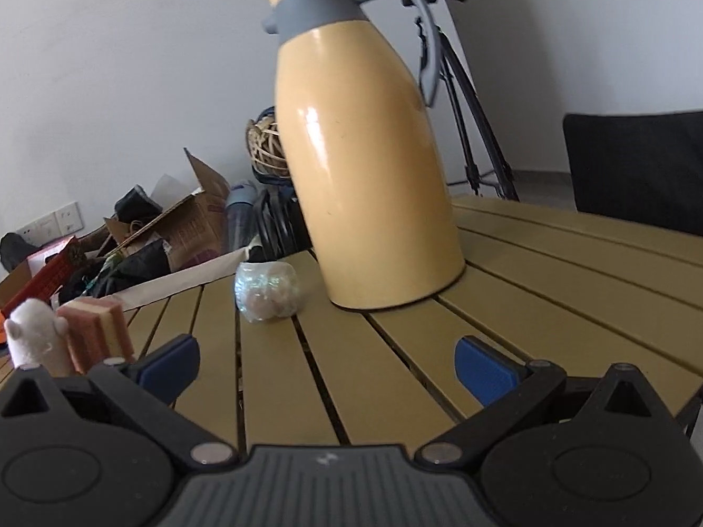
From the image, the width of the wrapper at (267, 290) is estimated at seven centimetres.
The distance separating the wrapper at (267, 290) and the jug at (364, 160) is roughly fifteen centimetres.
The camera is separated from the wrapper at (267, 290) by thirty-seven centimetres.
